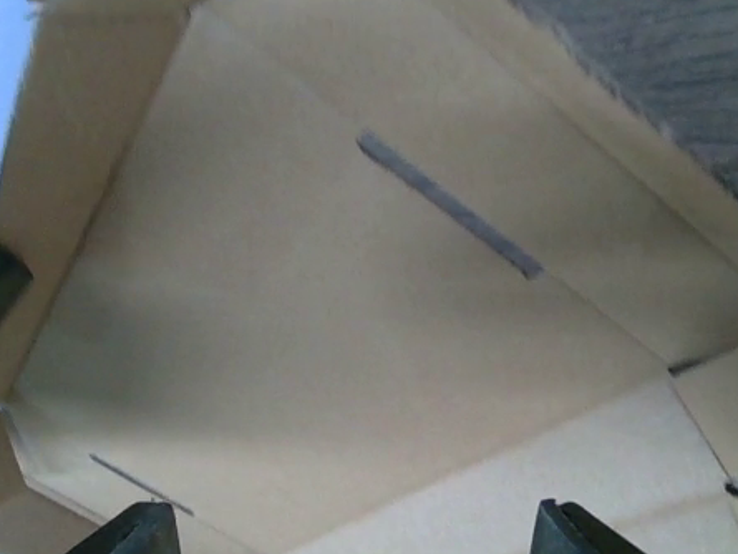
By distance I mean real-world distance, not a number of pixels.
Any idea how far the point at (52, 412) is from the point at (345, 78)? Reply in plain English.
~15.7 cm
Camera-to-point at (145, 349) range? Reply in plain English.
Roughly 18.9 cm.
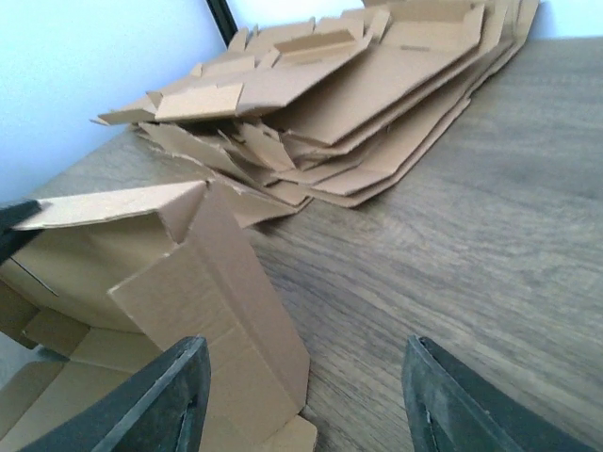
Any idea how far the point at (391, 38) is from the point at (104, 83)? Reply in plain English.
~52.1 cm
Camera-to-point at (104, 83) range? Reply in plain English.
Roughly 67.5 cm.
